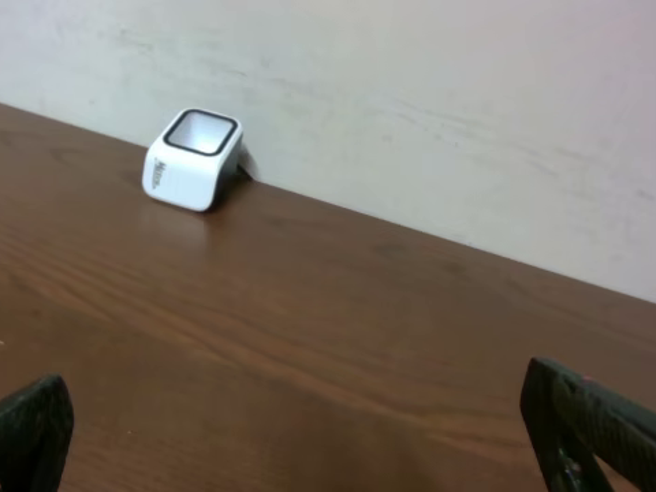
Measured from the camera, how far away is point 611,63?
0.493 metres

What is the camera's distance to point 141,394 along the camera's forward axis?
278mm

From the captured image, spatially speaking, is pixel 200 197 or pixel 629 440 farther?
pixel 200 197

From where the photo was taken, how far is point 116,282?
1.186 feet

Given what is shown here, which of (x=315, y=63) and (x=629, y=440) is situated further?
(x=315, y=63)

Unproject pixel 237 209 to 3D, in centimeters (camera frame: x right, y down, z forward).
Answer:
(-11.1, -4.4, 53.0)

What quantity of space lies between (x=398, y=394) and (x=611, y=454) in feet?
0.916

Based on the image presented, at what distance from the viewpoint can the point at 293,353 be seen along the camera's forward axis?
0.349 metres

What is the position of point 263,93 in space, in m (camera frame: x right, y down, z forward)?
(-0.086, -0.199, 0.573)

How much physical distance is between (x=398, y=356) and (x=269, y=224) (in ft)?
0.731

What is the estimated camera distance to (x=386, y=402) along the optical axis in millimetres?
331

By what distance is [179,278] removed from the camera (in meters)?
0.390

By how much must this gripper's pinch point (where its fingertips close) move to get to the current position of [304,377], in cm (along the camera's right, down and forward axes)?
(-0.9, 6.4, 23.5)

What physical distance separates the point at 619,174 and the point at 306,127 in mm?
372

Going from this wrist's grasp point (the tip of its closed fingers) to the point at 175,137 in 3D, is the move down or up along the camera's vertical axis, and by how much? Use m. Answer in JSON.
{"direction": "up", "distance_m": 0.157}

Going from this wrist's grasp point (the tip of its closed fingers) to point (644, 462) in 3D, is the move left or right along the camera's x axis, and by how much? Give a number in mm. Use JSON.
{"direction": "right", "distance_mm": 55}

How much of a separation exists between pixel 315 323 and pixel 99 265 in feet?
0.647

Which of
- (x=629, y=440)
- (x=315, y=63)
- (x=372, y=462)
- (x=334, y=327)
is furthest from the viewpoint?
(x=315, y=63)

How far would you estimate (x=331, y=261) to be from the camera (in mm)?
482

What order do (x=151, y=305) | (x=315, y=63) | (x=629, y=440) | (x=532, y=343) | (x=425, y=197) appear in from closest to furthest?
(x=629, y=440) → (x=151, y=305) → (x=532, y=343) → (x=315, y=63) → (x=425, y=197)

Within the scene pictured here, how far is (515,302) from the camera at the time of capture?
0.510 metres

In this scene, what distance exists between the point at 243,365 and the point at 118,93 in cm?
48.6

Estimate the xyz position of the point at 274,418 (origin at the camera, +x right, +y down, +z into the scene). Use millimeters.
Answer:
(-36, 114, 291)

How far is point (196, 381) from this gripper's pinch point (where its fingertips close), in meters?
0.227

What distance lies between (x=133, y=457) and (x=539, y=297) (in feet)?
1.524

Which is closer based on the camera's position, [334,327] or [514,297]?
[334,327]

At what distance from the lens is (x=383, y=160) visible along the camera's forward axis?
0.581m
